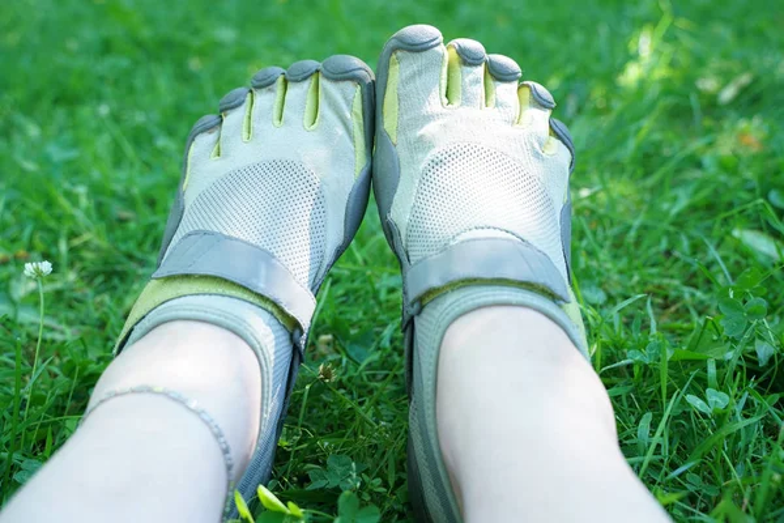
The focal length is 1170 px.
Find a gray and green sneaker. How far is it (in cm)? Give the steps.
Pixel: (265, 221)
Edges: (230, 507), (309, 60)
Size in the image = √((309 - 230)² + (507 - 60)²) = 454 px
Physical size ≈ 22.2 cm
Depth = focal length · physical size / size in the image = 1170 · 22.2 / 454 = 57.2 cm
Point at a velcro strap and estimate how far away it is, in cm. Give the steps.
Pixel: (484, 268)
Edges: (405, 275), (554, 264)
Size in the image = √((554 - 405)² + (275 - 264)²) = 149 px
Physical size ≈ 6.5 cm
Depth = focal length · physical size / size in the image = 1170 · 6.5 / 149 = 51.0 cm
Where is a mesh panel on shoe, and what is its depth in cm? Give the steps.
Pixel: (267, 213)
Edges: (196, 196), (324, 229)
Size in the image = √((324 - 196)² + (229 - 196)²) = 132 px
Physical size ≈ 6.4 cm
Depth = focal length · physical size / size in the image = 1170 · 6.4 / 132 = 56.7 cm
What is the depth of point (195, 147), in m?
0.63
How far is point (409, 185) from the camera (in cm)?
58.3
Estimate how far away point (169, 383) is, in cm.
45.6
